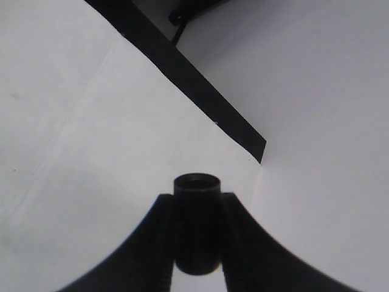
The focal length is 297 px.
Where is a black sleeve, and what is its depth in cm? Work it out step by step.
Location: (196, 223)
Opposite edges: (198, 173), (198, 275)
Apparent size = 275 - 173 = 102 px
Real size: about 3.8 cm
Distance = focal length * real size / apparent size = 297 * 3.8 / 102 = 11.1 cm
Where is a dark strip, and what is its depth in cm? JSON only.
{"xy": [182, 79], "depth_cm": 50.9}
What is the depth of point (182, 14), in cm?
142.9
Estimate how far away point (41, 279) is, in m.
0.329
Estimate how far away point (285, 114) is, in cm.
67.8
